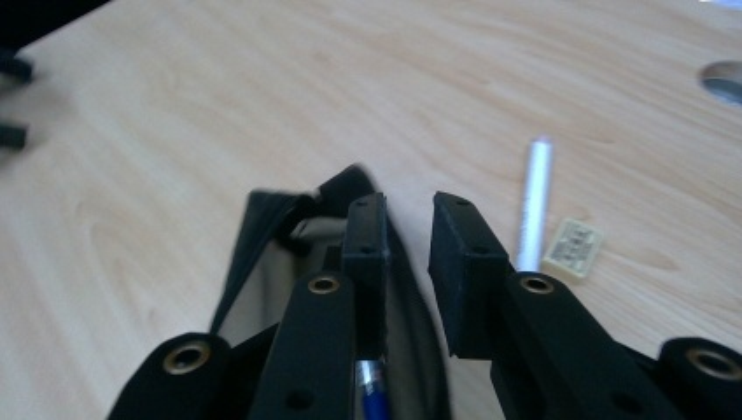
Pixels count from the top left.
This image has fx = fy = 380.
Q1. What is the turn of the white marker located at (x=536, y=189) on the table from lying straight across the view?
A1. 72°

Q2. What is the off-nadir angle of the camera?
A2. 32°

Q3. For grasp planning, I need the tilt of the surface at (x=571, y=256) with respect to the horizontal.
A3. 3°

